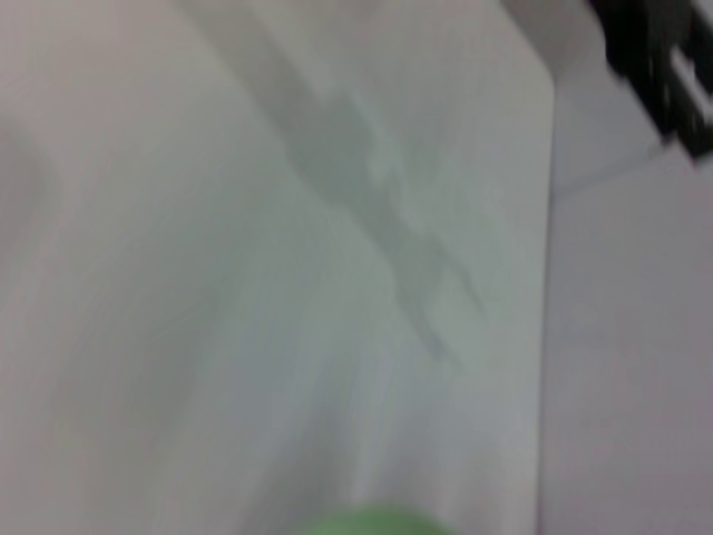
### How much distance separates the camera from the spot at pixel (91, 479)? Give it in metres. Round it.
0.29 metres

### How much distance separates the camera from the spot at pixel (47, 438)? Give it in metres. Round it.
0.28 metres

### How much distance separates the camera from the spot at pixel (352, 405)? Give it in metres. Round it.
0.44 metres

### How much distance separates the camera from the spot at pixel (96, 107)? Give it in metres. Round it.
0.34 metres

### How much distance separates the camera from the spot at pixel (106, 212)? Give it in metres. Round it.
0.33 metres

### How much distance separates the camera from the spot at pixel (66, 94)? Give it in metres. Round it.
0.33 metres

